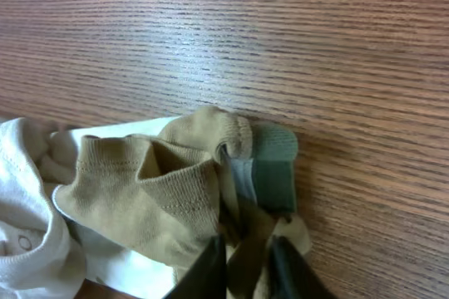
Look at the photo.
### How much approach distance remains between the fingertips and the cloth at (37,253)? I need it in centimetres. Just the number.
2.0

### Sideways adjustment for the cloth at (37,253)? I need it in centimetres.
10.2 to the left

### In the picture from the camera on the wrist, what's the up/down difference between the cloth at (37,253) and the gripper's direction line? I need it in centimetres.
2.5 down

